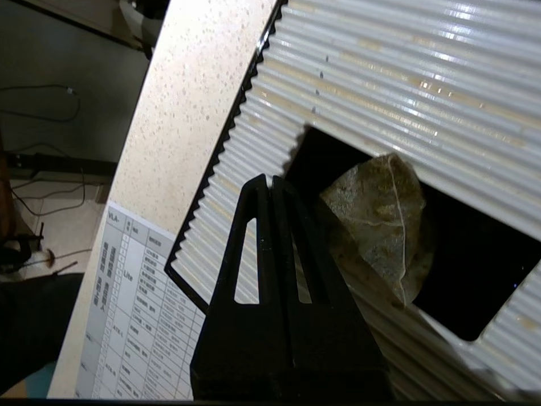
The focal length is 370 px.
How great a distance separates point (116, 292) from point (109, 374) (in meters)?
0.102

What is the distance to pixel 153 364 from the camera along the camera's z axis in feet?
1.262

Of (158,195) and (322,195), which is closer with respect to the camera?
(322,195)

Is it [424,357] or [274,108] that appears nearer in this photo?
[424,357]

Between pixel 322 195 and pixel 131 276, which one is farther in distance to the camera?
pixel 131 276

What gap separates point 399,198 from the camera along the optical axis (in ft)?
0.320

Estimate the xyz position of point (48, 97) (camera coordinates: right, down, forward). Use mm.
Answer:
(-893, -425, 1421)

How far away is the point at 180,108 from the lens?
1.199ft

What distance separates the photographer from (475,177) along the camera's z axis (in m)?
0.093

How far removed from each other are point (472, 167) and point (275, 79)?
6.4cm

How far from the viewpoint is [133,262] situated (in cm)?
40.6

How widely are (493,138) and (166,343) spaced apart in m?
0.363

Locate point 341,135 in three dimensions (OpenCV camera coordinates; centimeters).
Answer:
(2.0, -1.9, 11.0)

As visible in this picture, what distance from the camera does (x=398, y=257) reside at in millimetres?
98

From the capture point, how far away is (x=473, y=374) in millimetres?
90

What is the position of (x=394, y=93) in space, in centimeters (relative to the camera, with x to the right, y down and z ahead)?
(3.3, -2.9, 10.3)

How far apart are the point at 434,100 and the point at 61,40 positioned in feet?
5.391

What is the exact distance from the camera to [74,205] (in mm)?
1771

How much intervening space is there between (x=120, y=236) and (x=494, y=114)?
40.5cm

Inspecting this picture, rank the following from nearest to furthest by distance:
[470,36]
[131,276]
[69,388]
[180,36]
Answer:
[470,36] < [180,36] < [131,276] < [69,388]

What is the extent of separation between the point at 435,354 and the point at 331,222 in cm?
4.2

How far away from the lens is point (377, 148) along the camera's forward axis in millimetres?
104

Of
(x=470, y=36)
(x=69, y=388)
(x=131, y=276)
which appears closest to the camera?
(x=470, y=36)
